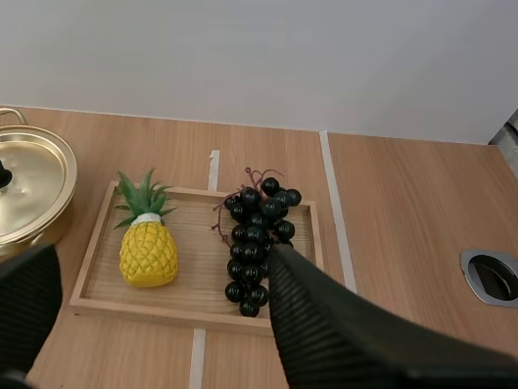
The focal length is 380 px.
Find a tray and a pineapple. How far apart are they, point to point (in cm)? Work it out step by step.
Tray: pixel (192, 301), depth ≈ 40.2 cm
Pineapple: pixel (149, 257), depth ≈ 37.3 cm
Difference across the image ≈ 6.8 cm
Depth difference = 40.2 − 37.3 = 2.9 cm
Total distance = √(difference across the image² + depth difference²) = √(6.8² + 2.9²) = 7.4 cm
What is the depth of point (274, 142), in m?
0.574
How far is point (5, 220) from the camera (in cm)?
38.7
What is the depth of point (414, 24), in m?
0.455
